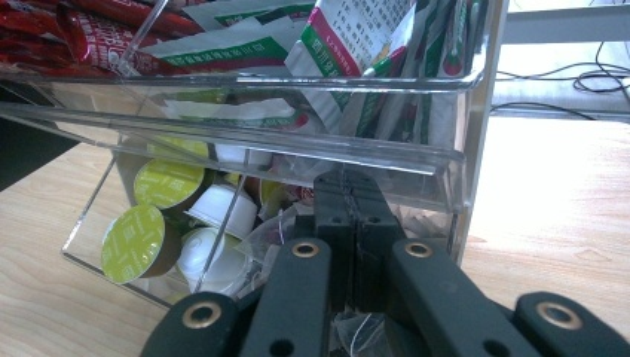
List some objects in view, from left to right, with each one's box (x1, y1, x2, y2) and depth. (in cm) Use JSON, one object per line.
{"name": "red snack packet", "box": [0, 28, 74, 65], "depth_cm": 14.1}
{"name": "red snack packet", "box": [0, 52, 113, 77], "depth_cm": 14.9}
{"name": "red snack packet", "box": [56, 4, 186, 76], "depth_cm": 12.3}
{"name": "black cable", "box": [496, 62, 630, 80], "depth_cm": 182.4}
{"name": "black cable", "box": [574, 71, 630, 94], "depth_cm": 166.6}

